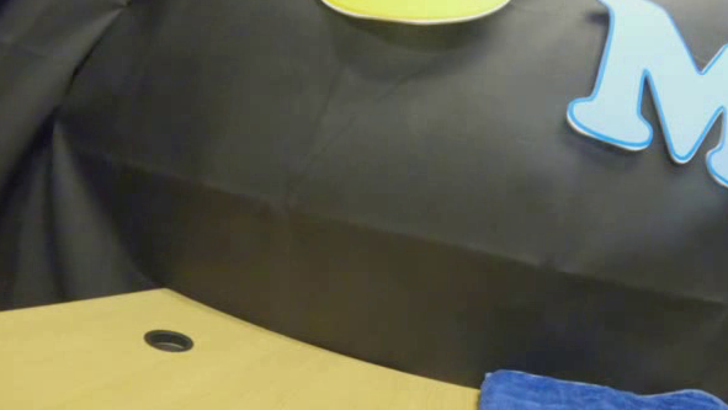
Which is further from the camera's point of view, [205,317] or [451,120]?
[205,317]

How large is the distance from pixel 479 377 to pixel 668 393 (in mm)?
285

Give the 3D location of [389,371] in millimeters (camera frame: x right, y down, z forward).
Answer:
(22, 239, 466)

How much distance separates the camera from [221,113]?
57.0 cm

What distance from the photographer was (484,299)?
1.475 feet

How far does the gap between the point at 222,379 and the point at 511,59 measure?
560 millimetres

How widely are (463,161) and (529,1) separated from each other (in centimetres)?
32.4

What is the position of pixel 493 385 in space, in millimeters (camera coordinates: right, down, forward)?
(135, 234, 385)

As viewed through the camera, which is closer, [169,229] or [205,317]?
[205,317]

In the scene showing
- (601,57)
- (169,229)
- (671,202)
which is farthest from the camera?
(169,229)

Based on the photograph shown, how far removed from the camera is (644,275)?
0.40m

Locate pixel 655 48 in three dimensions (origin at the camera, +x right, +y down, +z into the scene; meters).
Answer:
(0.409, -0.299, 0.438)

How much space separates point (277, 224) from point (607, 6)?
2.040 feet

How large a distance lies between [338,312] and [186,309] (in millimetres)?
240

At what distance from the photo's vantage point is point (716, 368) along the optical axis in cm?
34.5

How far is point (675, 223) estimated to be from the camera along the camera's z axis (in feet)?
1.30

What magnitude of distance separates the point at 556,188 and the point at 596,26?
0.31 meters

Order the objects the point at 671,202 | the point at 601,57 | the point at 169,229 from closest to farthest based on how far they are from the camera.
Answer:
1. the point at 671,202
2. the point at 601,57
3. the point at 169,229

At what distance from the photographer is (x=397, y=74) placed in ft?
1.68

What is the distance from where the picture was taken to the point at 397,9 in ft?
1.66

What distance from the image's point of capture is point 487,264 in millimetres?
453

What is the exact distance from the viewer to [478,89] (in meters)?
0.49

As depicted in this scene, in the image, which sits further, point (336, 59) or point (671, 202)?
point (336, 59)
